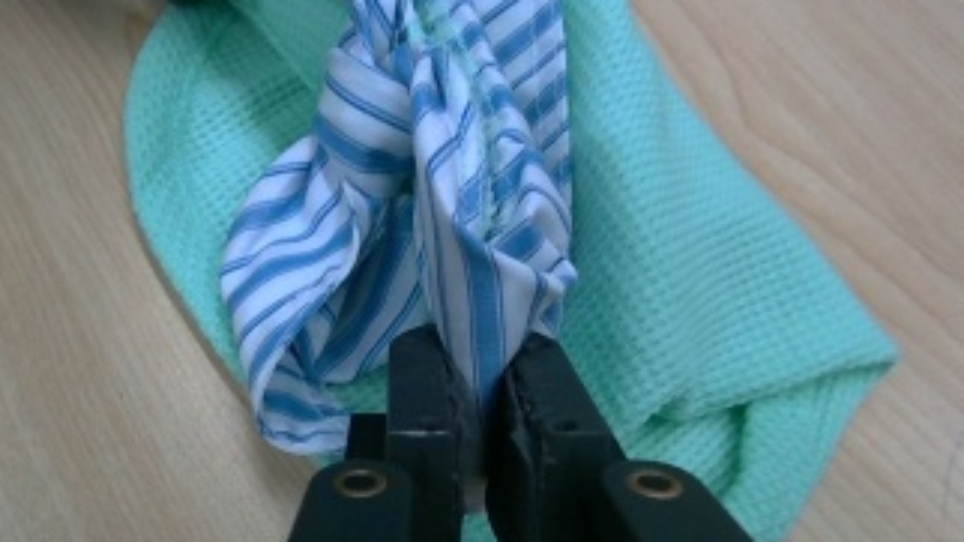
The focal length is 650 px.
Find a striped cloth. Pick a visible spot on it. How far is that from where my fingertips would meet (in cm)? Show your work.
Where the fingertips would meet: at (466, 388), depth ≈ 11.2 cm
Striped cloth: at (399, 229), depth ≈ 10.6 cm
Forward = object depth - fingertip depth = 10.6 - 11.2 = -0.6 cm
Right of the fingertips ≈ -1.1 cm
Down from the fingertips ≈ -2.6 cm
Straight-line distance = √(forward² + right² + down²) = √((-0.6)² + (-1.1)² + (-2.6)²) = 2.9 cm
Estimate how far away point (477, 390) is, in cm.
9.3
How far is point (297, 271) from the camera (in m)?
0.100
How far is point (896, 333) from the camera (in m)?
0.150
